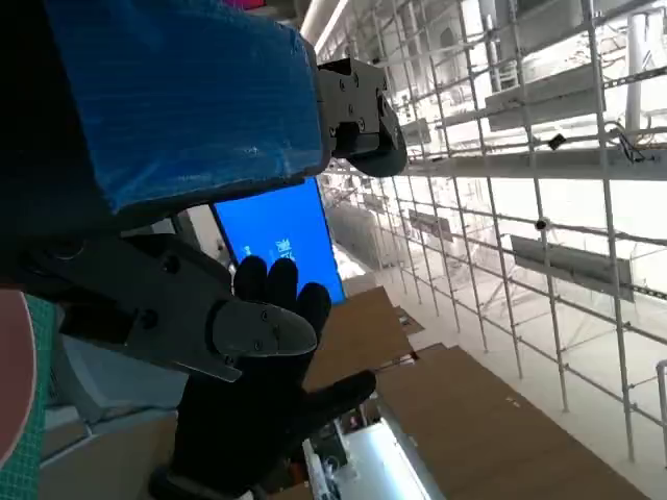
Can you tell me which is farther away, pixel [129, 421] or pixel [666, 353]? Use a full sentence.

Comparing pixel [666, 353] and pixel [129, 421], the more distant object is pixel [666, 353].

Can you tell me which is farther away, pixel [611, 102] or pixel [29, 484]? Use a full sentence.

Comparing pixel [29, 484] and pixel [611, 102], the more distant object is pixel [611, 102].

Can you tell me which is farther away, pixel [244, 247] or pixel [666, 297]? Use a full sentence.

Comparing pixel [666, 297] and pixel [244, 247], the more distant object is pixel [666, 297].

How far away does pixel [634, 391] sit from the point where this was shot, in m? Use a full sentence.

The estimated depth of pixel [634, 391] from the camera is 2.85 metres.

